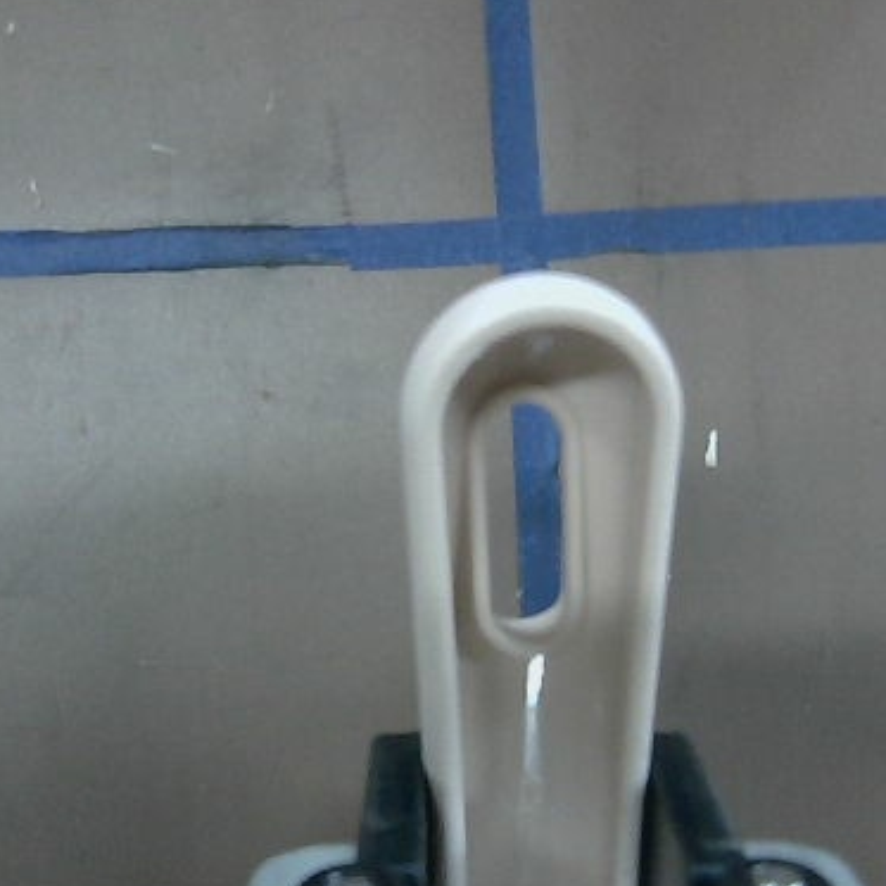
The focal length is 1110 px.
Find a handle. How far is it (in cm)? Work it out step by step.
Pixel: (535, 701)
Endpoints: (419, 680), (654, 680)
Size in the image = 654 - 419 = 235 px
True size: about 3.1 cm
Distance = focal length * true size / size in the image = 1110 * 3.1 / 235 = 14.6 cm
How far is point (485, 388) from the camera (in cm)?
13.2
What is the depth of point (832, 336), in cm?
24.4
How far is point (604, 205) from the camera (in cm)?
24.2
